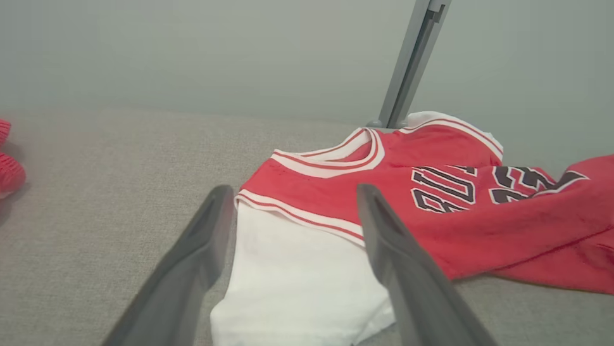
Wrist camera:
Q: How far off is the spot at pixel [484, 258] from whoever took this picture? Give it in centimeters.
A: Estimated at 23.3 centimeters.
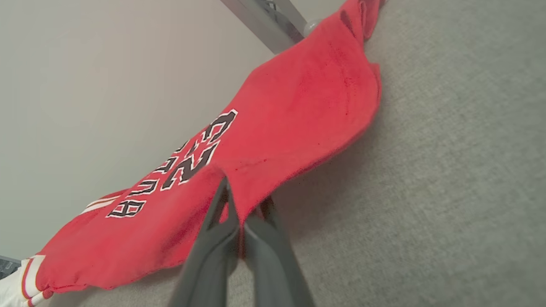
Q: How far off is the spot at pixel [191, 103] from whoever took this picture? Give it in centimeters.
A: Estimated at 53.5 centimeters.
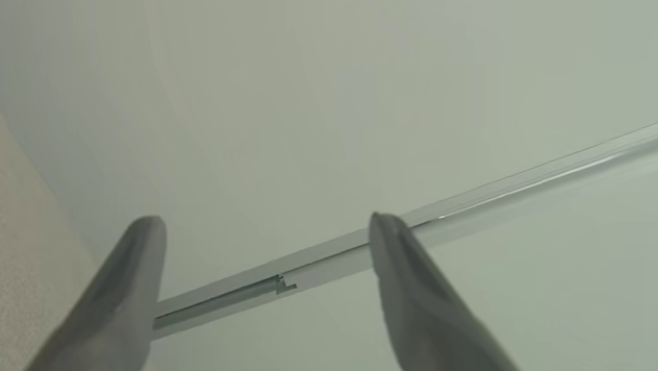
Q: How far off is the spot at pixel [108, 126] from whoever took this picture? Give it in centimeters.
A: Estimated at 64.0 centimeters.
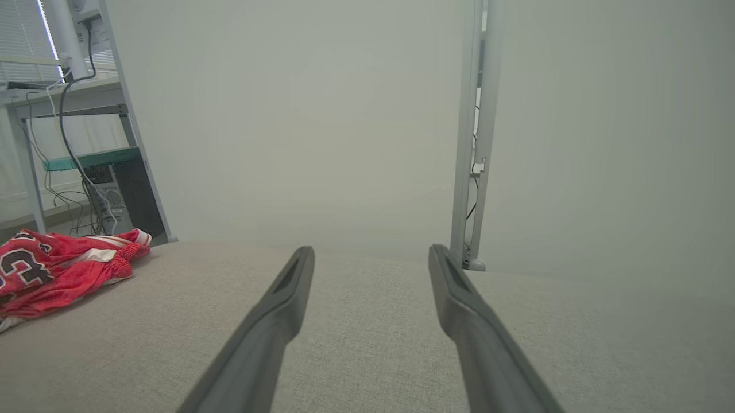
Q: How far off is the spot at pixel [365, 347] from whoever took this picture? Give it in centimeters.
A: Estimated at 28.2 centimeters.
